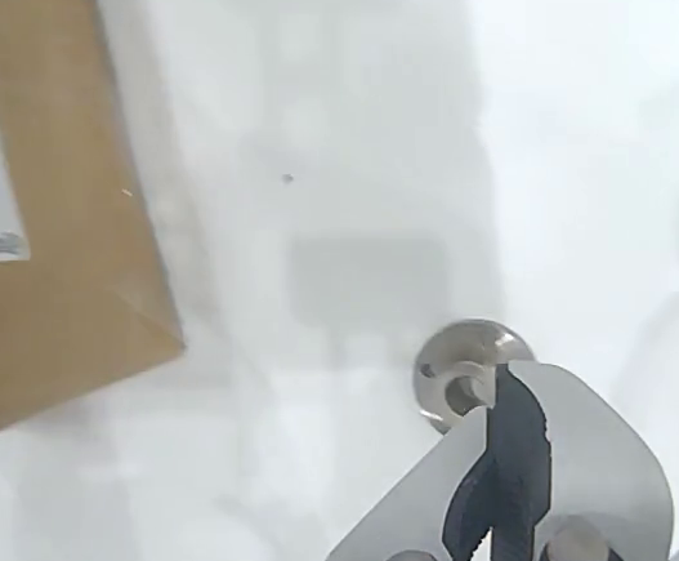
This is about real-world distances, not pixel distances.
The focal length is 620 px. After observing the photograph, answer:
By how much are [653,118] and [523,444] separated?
0.17 metres

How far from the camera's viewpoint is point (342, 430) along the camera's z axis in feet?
0.97

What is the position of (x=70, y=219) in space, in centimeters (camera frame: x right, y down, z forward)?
(-10.2, -2.0, 27.8)

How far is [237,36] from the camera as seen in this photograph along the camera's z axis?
0.948ft

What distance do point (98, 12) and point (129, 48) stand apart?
20 millimetres

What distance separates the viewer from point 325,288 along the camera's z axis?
29.0 cm

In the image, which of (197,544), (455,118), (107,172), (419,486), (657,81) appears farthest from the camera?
(197,544)

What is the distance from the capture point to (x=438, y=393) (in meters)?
0.26

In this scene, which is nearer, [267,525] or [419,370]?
[419,370]

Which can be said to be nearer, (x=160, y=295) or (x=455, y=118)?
(x=455, y=118)

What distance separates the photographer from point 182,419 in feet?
1.09

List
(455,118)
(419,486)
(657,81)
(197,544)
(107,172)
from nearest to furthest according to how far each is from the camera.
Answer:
(419,486)
(657,81)
(455,118)
(107,172)
(197,544)

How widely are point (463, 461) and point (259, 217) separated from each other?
0.21 m

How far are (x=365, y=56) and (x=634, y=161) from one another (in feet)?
0.37

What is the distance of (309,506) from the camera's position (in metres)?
0.31

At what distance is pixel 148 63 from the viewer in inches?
12.08

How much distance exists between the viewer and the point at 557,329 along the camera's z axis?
0.820 feet

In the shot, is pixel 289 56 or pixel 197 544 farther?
pixel 197 544

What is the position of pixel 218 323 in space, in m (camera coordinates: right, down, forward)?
(-0.057, 0.022, 0.314)

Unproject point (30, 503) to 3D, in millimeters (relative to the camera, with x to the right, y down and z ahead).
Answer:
(-176, 128, 383)

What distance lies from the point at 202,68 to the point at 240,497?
0.20 meters

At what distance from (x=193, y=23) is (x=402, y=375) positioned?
0.546 ft

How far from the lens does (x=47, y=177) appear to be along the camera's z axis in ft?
0.89
